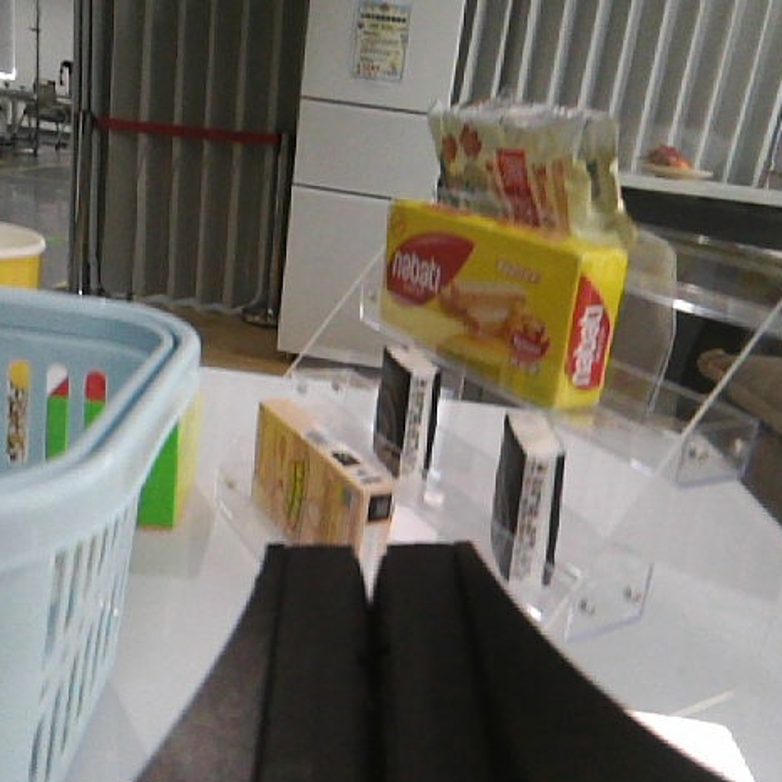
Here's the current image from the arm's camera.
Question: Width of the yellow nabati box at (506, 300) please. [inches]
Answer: 4 in.

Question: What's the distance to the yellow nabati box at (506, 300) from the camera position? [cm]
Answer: 50 cm.

